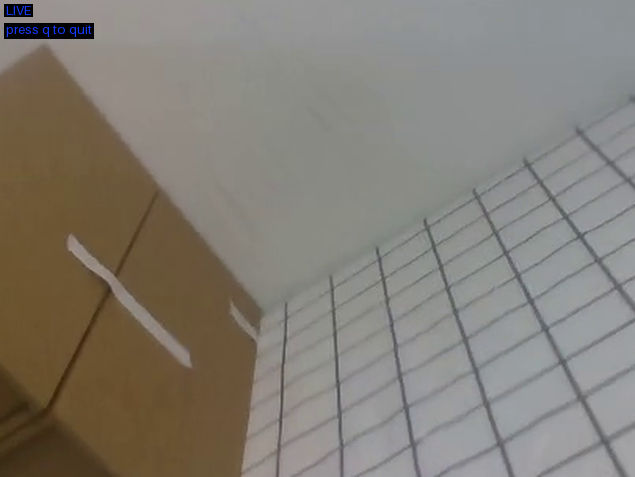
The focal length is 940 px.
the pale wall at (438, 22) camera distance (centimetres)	73
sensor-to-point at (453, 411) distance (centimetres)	52
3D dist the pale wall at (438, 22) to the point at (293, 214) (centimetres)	20
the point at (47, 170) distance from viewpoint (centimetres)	62
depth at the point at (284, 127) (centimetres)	77
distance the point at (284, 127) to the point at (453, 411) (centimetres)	32
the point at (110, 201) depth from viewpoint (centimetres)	68
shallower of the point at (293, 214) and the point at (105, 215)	point at (105, 215)
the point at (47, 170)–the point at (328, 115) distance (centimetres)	24
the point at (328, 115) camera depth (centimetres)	76
